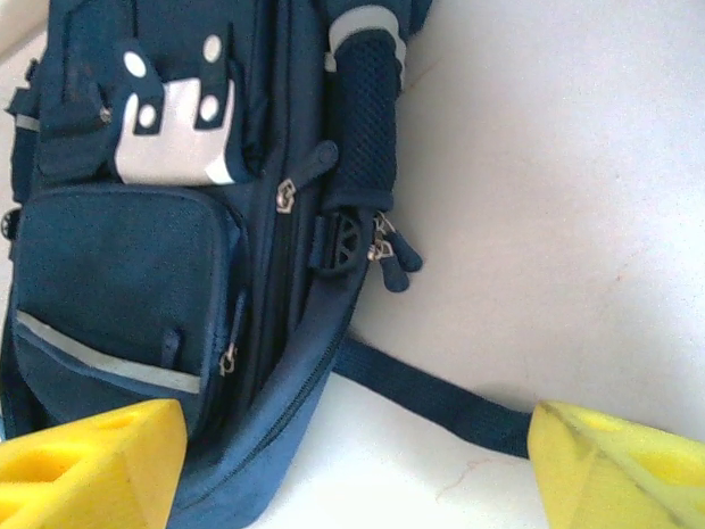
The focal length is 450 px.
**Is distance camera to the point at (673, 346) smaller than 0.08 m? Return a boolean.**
false

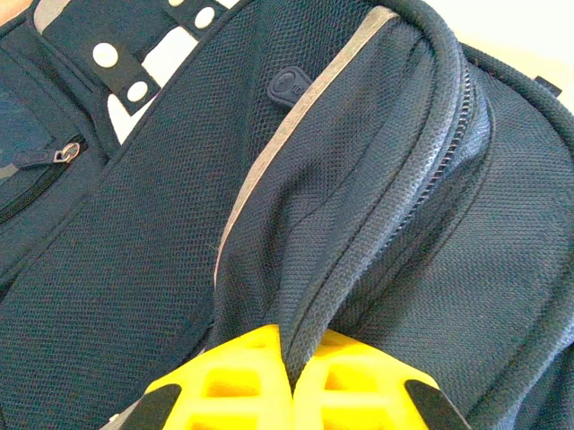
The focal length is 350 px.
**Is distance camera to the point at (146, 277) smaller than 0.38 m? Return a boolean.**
true

